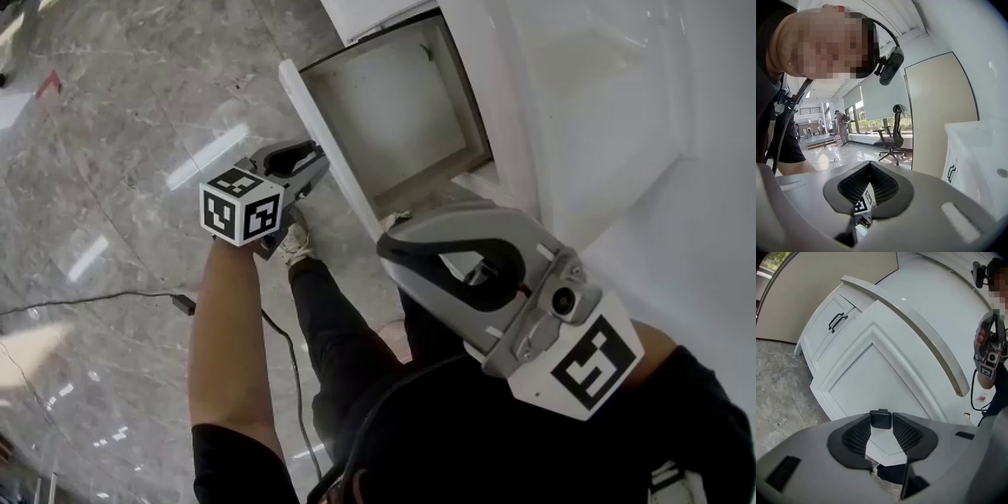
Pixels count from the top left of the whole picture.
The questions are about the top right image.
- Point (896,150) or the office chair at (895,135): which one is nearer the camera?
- The office chair at (895,135) is closer to the camera.
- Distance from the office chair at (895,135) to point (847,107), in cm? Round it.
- Best guess: 332 centimeters.
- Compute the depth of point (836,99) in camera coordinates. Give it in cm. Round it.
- The depth is 417 centimeters.
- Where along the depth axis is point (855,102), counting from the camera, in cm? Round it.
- 320 centimeters from the camera.
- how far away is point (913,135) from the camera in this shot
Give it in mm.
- Depth: 1157 millimeters.
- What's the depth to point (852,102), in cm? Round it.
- It's roughly 334 centimeters from the lens.
